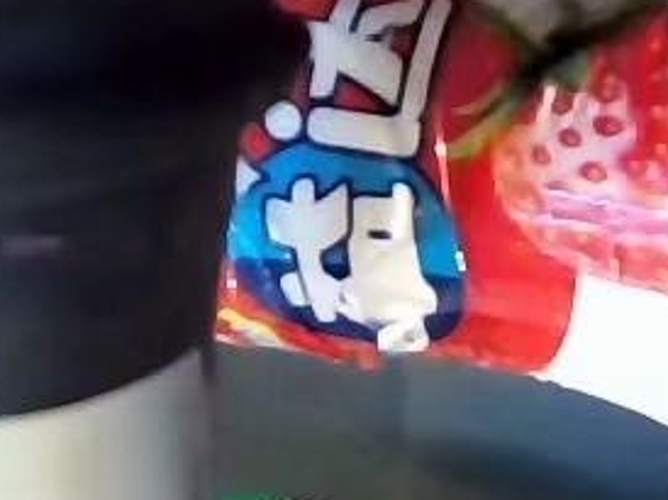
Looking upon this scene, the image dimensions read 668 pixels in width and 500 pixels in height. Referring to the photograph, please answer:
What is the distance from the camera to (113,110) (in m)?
0.057

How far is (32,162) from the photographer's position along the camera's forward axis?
0.056m

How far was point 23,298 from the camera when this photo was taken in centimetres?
6.3

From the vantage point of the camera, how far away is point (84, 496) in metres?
0.073

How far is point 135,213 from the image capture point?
2.46 inches

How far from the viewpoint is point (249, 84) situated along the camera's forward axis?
6.3 cm

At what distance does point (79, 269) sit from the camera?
63 mm
